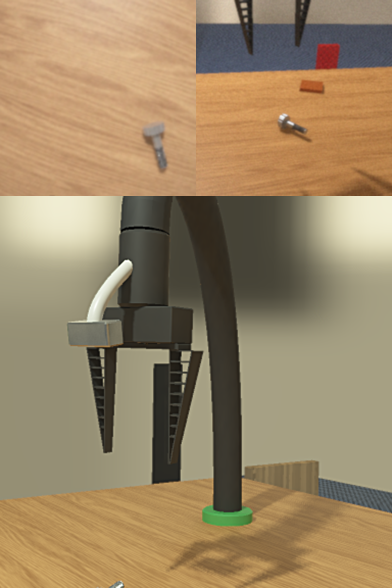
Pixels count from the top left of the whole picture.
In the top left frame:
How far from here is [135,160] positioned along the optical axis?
0.938ft

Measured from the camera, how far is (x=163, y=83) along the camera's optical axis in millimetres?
278

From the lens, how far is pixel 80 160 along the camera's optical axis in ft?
0.96

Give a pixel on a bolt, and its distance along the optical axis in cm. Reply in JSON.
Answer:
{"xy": [156, 140], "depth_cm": 26.2}

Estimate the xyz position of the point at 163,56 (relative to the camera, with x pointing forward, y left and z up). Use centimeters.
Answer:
(27.6, -8.6, 5.6)

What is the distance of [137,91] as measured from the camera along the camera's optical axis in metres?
0.28

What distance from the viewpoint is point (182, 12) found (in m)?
0.27

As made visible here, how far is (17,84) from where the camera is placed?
299 millimetres

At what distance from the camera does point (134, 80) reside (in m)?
0.28

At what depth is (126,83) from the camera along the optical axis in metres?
0.28
